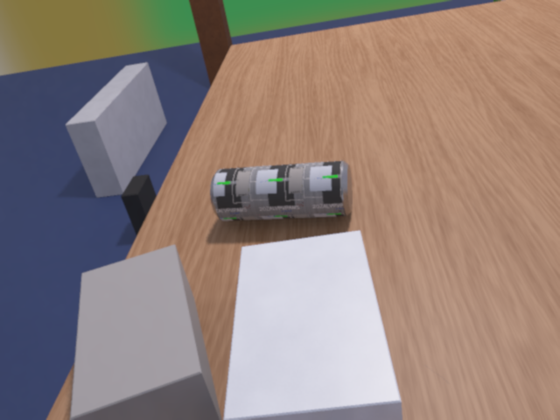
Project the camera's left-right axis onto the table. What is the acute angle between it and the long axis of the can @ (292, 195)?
~10°

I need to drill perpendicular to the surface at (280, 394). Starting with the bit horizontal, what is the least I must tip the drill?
~90°

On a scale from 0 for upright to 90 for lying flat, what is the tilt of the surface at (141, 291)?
~90°

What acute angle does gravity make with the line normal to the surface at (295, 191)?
~59°

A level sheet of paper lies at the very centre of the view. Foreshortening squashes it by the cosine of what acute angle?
~58°

